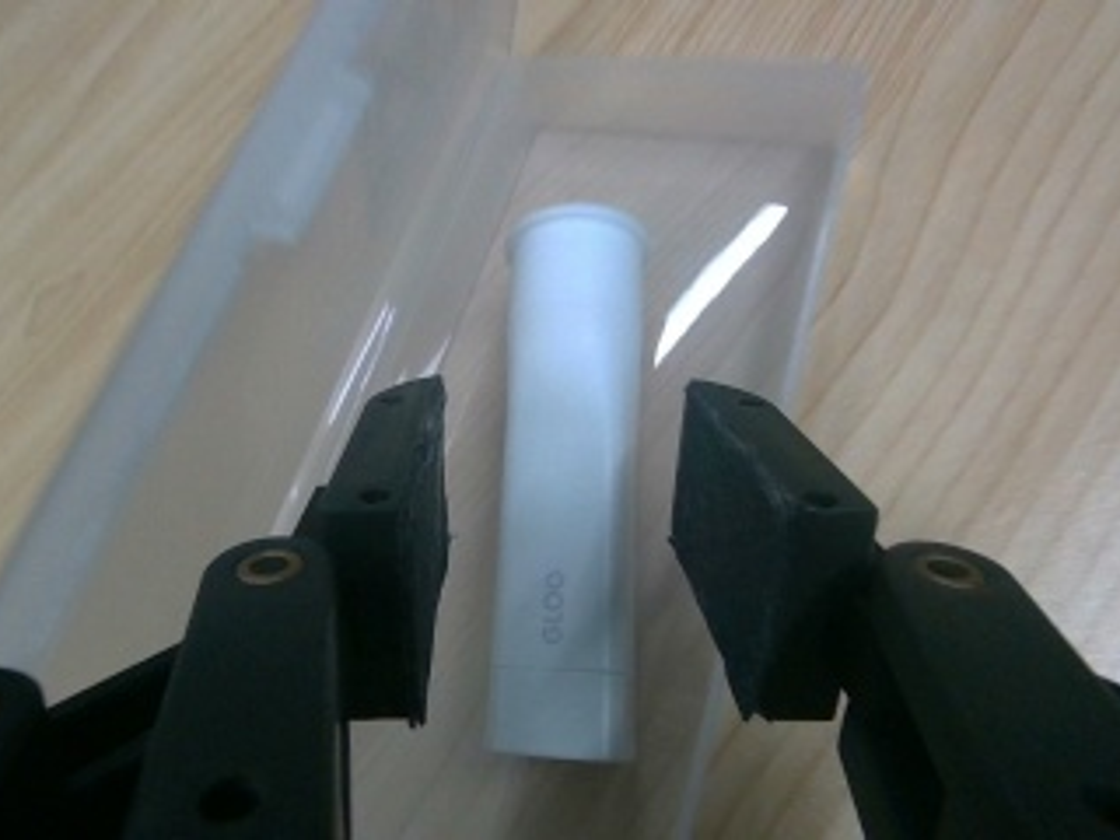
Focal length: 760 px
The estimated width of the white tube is 1.8 centimetres.
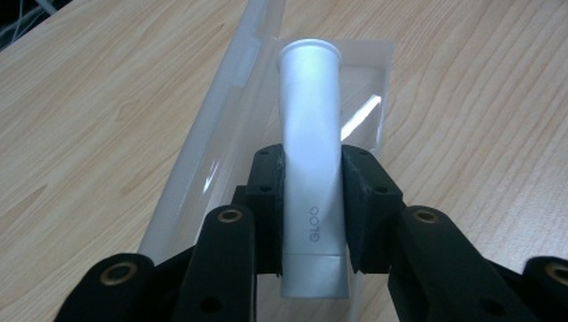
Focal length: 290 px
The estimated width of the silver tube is 1.8 centimetres.
